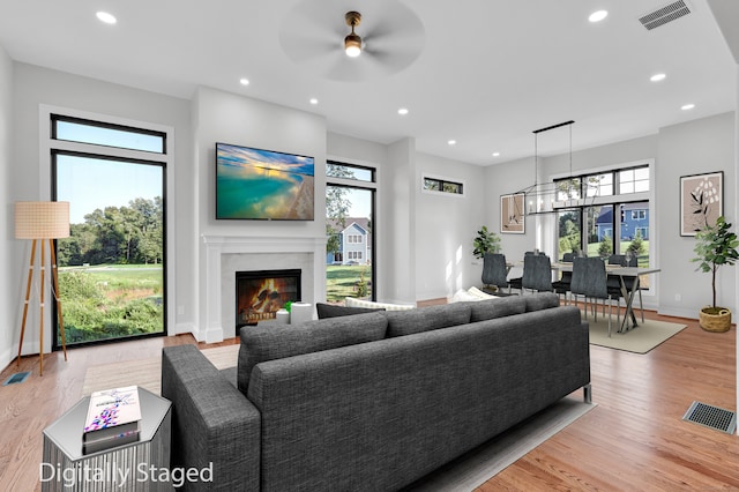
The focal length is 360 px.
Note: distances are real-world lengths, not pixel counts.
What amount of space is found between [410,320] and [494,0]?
2.54 meters

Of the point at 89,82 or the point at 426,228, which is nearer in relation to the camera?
the point at 89,82

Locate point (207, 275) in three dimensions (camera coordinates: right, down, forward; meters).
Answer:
(-1.91, 0.35, 4.18)

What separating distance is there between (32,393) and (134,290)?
1645 mm

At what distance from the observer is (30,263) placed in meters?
3.54

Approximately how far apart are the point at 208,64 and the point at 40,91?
182 centimetres

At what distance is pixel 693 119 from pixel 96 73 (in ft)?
26.2

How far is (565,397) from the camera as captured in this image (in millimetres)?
2730

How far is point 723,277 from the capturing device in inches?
202

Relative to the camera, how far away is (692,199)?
17.6 feet

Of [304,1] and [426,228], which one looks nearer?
[304,1]

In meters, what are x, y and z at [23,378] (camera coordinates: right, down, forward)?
(-3.03, 1.16, 3.12)

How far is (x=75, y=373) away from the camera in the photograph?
3.25 m

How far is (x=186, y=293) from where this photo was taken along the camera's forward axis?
454 cm

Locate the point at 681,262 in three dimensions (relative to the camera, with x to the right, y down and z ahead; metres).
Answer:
(4.84, 0.26, 5.51)

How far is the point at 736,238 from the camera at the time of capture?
4473 millimetres

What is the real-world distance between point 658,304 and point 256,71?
22.8ft

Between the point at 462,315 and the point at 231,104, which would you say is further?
the point at 231,104

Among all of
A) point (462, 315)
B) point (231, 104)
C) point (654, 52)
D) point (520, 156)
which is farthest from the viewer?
point (520, 156)

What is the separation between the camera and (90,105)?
3.98 metres

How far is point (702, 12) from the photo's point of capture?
2836 mm

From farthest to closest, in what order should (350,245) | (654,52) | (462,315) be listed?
(350,245) > (654,52) > (462,315)

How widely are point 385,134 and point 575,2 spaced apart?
3.64 meters
